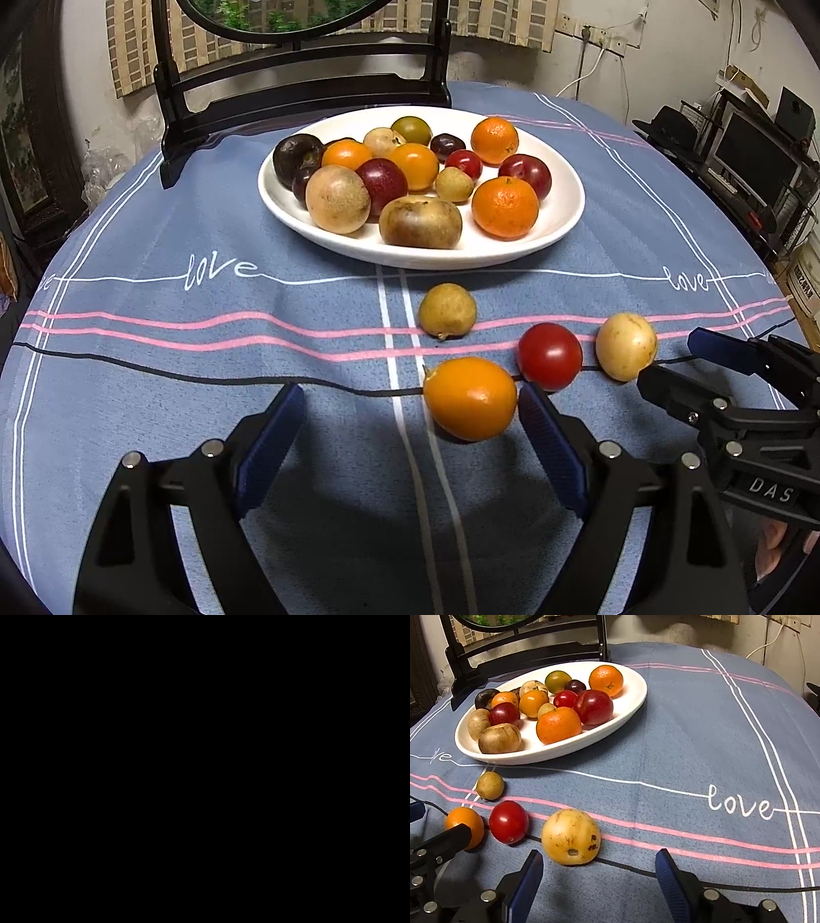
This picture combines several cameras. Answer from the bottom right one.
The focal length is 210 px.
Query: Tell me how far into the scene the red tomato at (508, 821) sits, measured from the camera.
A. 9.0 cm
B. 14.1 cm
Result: B. 14.1 cm
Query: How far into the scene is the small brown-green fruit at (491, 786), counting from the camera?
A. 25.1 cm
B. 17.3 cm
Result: B. 17.3 cm
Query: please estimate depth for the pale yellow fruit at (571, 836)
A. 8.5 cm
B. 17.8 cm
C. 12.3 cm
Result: C. 12.3 cm
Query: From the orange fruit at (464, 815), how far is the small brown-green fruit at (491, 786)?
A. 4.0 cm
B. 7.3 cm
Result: A. 4.0 cm
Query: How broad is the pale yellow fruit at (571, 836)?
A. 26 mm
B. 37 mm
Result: B. 37 mm
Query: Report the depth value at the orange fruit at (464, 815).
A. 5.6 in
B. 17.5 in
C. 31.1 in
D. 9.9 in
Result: A. 5.6 in
